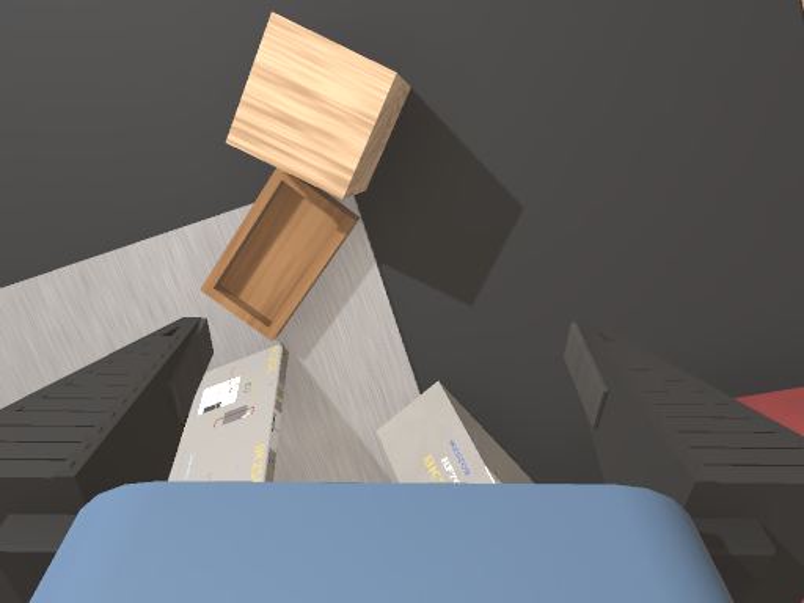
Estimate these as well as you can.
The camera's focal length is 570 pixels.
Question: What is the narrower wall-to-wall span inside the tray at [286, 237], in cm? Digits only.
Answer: 3.3

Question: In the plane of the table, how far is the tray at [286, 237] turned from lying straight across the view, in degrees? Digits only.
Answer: 54

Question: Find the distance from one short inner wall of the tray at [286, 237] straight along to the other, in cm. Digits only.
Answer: 6.4

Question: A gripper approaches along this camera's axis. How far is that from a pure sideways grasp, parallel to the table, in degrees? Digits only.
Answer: 74

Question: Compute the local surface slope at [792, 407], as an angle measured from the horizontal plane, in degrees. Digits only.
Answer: 90

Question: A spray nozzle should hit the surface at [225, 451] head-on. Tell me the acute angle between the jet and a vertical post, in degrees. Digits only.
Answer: 63

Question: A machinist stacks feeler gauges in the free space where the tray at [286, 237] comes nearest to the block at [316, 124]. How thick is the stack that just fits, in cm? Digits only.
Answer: 0.4

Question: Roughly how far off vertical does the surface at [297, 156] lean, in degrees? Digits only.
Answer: 90

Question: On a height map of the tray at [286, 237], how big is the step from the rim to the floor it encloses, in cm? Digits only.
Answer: 0.8

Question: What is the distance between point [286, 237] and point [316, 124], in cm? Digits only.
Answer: 7.3

